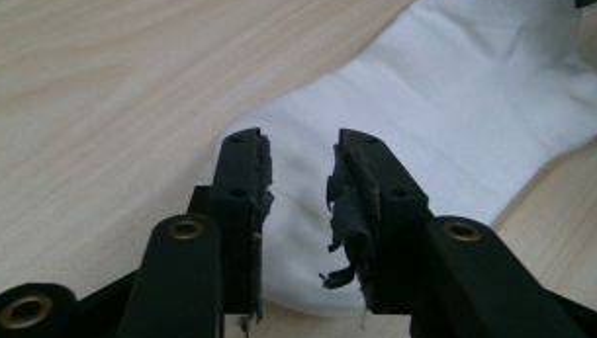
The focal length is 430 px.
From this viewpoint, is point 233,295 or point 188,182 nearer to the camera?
point 233,295

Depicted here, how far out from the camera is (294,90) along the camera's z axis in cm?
17.1

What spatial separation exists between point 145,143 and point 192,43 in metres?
0.051

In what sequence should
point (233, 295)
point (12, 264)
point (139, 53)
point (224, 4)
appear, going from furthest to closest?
point (224, 4) > point (139, 53) > point (12, 264) > point (233, 295)

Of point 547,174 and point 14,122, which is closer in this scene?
point 14,122

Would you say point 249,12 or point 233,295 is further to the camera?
point 249,12

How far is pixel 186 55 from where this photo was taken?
17.1 centimetres

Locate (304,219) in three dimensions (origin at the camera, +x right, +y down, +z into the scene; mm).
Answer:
(2, 16, 134)

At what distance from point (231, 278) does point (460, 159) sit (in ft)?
0.413

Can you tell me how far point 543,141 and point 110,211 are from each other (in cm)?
17.2

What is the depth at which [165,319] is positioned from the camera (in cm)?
5.2

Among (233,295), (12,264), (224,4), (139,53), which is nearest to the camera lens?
(233,295)

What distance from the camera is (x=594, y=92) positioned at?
197 millimetres

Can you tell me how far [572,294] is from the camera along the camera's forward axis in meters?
0.158

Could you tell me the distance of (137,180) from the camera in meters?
0.144

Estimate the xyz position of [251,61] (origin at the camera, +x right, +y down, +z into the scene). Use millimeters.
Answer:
(-20, -45, 176)

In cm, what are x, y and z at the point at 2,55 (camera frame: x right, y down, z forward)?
(-11.6, -4.4, 15.5)

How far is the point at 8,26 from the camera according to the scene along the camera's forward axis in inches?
6.33

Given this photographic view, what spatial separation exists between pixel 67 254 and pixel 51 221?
1.3cm

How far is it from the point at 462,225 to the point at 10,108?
0.507ft

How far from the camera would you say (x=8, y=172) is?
13.6 centimetres

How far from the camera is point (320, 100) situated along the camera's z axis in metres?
0.170

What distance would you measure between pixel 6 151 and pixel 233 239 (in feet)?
0.371
